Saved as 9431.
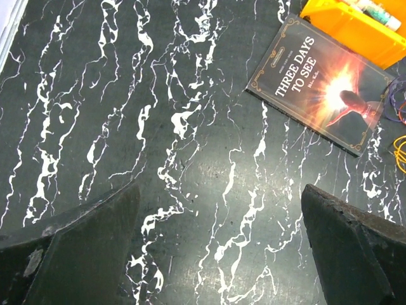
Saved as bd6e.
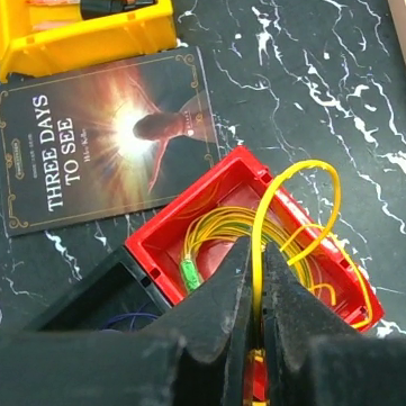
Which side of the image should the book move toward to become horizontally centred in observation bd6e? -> right
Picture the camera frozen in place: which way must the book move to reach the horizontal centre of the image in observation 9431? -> left
